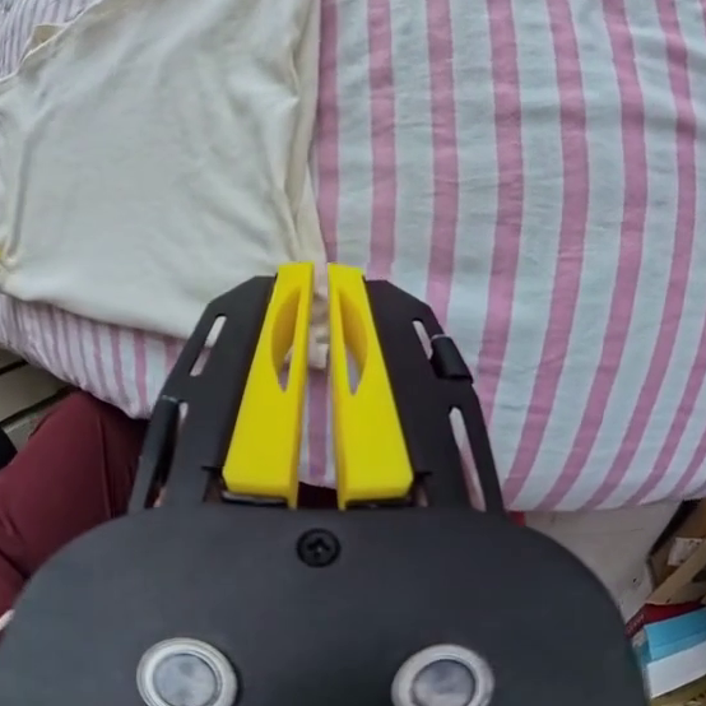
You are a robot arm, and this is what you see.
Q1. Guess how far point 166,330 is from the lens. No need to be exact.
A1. Approx. 25cm

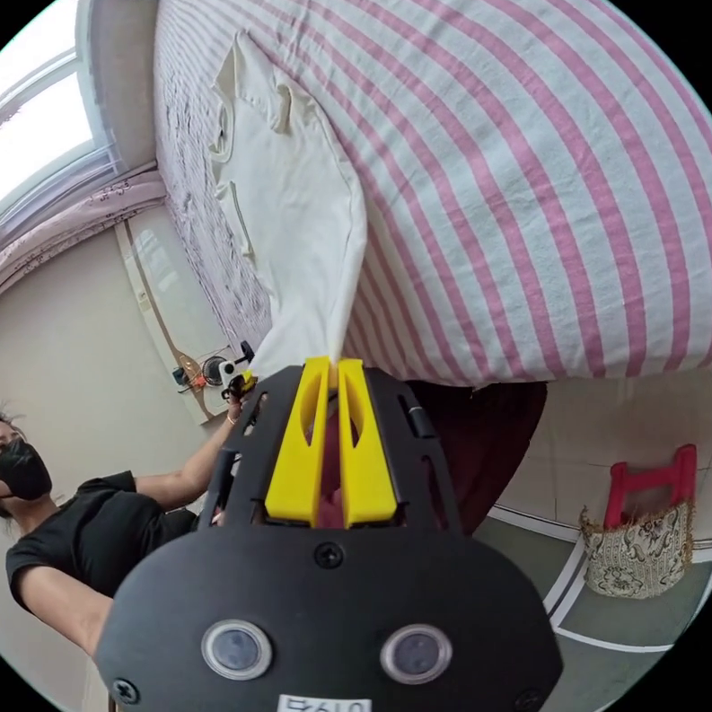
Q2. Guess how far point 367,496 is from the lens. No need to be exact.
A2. Approx. 6cm

